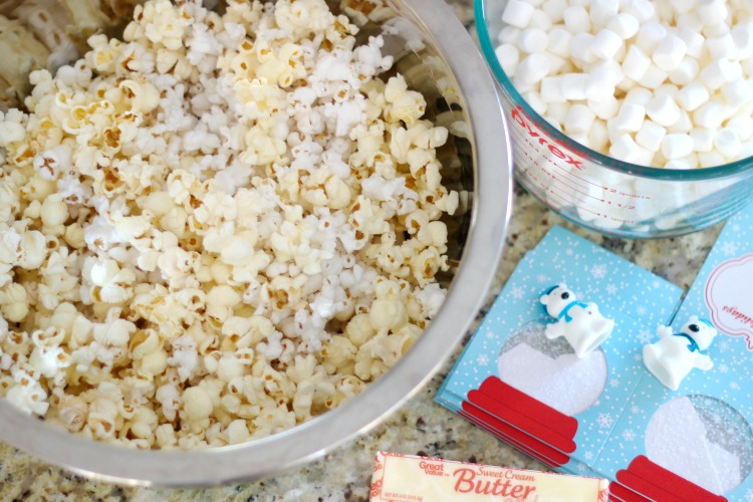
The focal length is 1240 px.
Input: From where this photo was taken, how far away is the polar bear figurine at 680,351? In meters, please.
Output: Roughly 0.626 meters.
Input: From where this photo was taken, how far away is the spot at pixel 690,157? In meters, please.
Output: Roughly 0.612 meters.
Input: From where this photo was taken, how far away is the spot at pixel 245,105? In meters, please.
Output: Roughly 0.630 meters.
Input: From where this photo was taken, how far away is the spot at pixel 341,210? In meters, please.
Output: Roughly 0.627 meters.
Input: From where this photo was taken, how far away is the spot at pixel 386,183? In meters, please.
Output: Roughly 0.620 meters.
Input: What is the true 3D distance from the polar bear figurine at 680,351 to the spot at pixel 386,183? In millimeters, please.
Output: About 172 millimeters.
